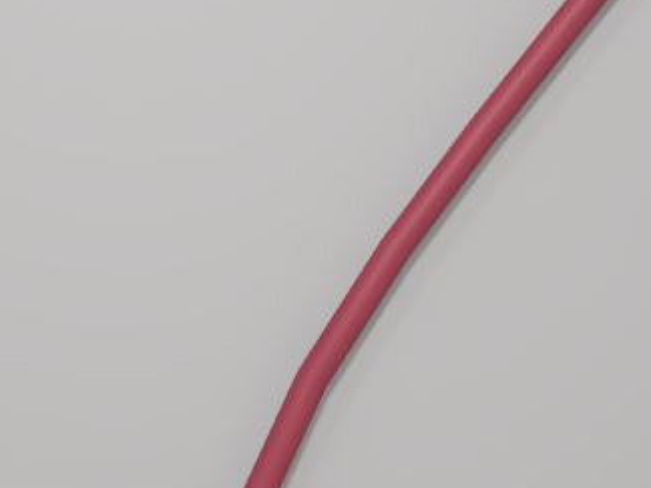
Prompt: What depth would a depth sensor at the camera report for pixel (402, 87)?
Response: Around 12.5 cm.

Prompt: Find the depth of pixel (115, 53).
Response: Around 12.3 cm.

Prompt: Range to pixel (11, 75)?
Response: Around 12.2 cm.

